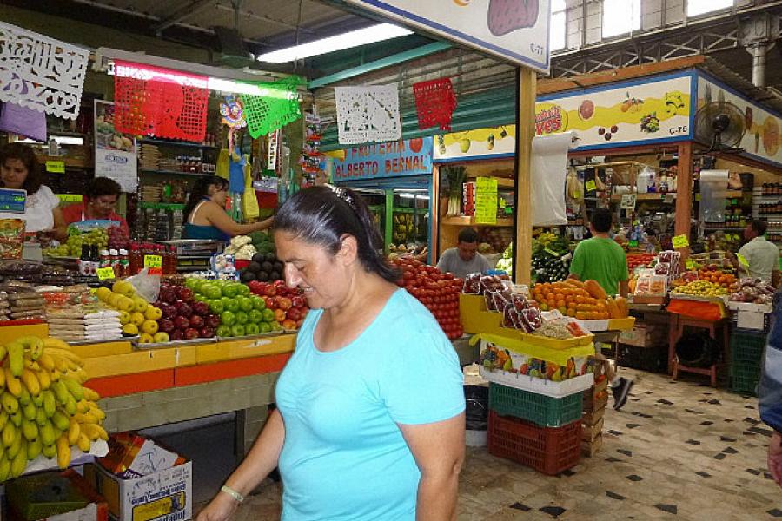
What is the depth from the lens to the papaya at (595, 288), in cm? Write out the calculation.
Edges: (587, 280), (603, 299)
Actual span across the line of sight ≈ 23.0 cm
Span in pixels = sqrt((603 - 587)^2 + (299 - 280)^2) = 25 px
Focal length ≈ 570 px
Distance = focal length * actual span / span in pixels = 570 * 23.0 / 25 = 524.4 cm
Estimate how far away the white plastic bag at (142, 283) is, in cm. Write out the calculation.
Edges: (125, 279), (155, 301)
Actual span across the line of sight ≈ 21.6 cm
Span in pixels = sqrt((155 - 125)^2 + (301 - 279)^2) = 37 px
Distance = focal length * actual span / span in pixels = 570 * 21.6 / 37 = 332.8 cm
